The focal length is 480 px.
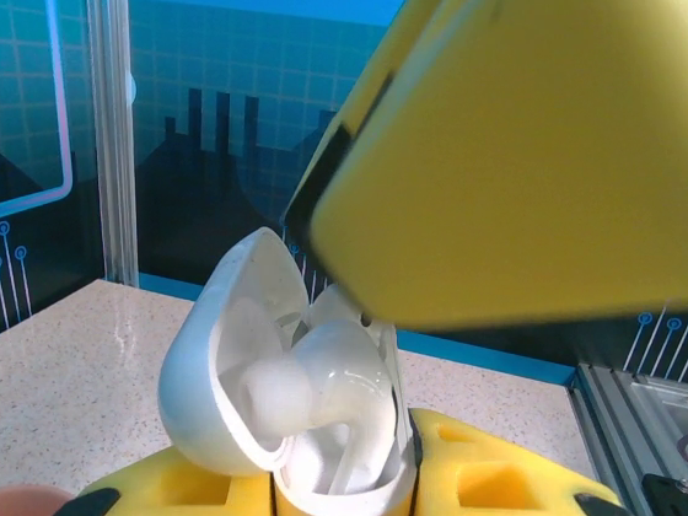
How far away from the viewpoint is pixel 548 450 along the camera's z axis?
1.681 ft

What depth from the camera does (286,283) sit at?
0.109 metres

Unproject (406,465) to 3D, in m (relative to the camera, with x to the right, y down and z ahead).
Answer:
(0.010, 0.033, 0.076)

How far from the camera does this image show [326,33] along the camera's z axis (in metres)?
0.617

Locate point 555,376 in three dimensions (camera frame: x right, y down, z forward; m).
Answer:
(0.304, 0.170, 0.683)

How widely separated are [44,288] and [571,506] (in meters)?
0.738

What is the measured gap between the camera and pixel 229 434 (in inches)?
2.51

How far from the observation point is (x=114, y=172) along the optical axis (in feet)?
2.357

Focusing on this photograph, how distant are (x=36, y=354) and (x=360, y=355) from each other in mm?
611

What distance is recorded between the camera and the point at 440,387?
594mm

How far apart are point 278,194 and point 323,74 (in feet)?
0.590

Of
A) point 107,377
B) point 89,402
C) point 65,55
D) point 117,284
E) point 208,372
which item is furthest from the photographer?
point 117,284

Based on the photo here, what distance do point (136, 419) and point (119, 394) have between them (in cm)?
4.6

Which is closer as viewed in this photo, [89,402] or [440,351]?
[89,402]

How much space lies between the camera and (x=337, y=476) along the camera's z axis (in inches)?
2.94

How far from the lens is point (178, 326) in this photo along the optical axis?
649 mm

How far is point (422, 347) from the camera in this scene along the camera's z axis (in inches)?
27.79

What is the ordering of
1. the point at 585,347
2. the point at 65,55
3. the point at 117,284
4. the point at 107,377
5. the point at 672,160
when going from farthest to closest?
the point at 117,284
the point at 585,347
the point at 65,55
the point at 107,377
the point at 672,160

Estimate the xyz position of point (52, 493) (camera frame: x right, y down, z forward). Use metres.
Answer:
(-0.189, 0.153, 0.303)

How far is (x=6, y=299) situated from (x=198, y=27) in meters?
0.434

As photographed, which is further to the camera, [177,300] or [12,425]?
[177,300]

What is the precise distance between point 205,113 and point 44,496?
0.527 metres

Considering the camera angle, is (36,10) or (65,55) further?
(65,55)
